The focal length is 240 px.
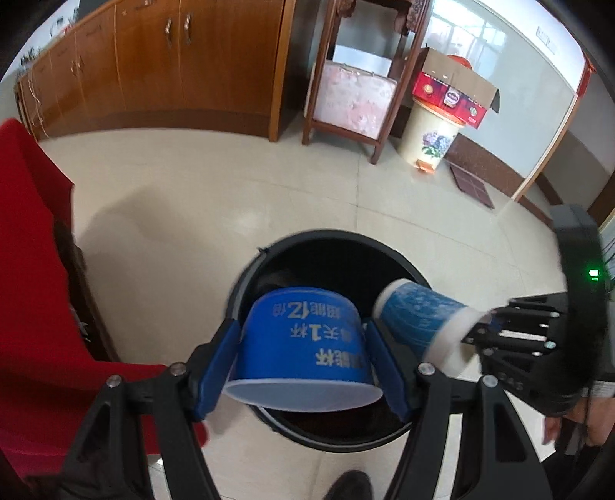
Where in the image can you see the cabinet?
[173, 65]

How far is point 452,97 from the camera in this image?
0.581 meters

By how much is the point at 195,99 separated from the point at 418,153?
0.955m

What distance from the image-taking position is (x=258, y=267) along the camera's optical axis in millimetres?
242

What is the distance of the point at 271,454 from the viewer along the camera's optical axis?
319 mm

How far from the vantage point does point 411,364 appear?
77 mm

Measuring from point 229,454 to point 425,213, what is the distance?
34.84 inches

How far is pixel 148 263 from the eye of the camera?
1.581ft

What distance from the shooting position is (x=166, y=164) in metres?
0.684

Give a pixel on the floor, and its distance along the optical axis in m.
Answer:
(215,200), 0.616 m

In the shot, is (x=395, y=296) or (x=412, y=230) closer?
(x=395, y=296)

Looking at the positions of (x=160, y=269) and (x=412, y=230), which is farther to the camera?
(x=412, y=230)

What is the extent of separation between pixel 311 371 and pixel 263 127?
35.76 inches

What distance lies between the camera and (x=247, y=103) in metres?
0.698

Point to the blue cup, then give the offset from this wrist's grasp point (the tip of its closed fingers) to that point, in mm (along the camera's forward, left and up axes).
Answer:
[304,342], offset (-38, -2, 2)

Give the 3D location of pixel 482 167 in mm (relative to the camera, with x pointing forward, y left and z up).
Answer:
(1009, -1098, 581)

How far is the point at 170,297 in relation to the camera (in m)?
0.451

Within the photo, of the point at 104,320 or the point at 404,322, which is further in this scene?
the point at 104,320

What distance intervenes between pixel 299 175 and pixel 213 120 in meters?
0.457

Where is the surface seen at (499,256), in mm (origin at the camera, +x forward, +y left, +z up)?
(710, -817, 30)
